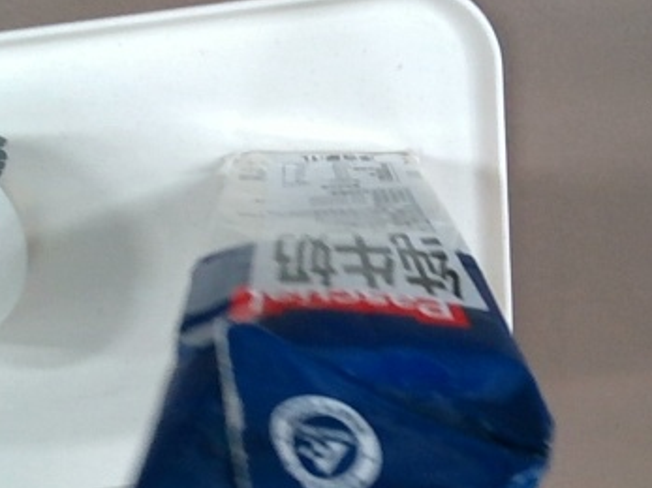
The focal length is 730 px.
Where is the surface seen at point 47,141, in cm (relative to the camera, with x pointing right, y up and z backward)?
(-10.7, 3.9, -28.3)

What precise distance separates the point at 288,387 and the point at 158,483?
0.083 ft

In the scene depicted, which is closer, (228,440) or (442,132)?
(228,440)

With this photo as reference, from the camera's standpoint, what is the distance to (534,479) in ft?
0.385

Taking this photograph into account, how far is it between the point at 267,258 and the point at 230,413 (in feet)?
0.167

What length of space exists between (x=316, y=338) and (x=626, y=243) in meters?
0.221

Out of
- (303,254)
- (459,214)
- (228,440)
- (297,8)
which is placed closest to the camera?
(228,440)

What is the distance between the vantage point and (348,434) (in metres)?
0.117

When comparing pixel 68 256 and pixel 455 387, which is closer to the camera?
pixel 455 387

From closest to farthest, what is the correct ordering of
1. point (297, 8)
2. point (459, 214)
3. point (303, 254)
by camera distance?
point (303, 254) → point (297, 8) → point (459, 214)

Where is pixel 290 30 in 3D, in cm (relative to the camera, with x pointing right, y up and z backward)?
(-1.3, 7.9, -27.1)

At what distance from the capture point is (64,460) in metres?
0.331

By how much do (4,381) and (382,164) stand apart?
19.1cm

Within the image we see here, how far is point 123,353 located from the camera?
314mm

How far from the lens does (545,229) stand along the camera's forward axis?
0.997ft

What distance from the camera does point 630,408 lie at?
1.096ft

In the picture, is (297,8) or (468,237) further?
(468,237)

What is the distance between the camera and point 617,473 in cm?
34.6

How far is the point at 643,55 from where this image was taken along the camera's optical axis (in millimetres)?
282

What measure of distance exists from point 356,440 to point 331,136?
18.3 cm

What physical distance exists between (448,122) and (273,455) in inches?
7.74

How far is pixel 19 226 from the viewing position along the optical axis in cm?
28.4

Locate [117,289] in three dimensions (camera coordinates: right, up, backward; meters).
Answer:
(-0.086, -0.019, -0.304)
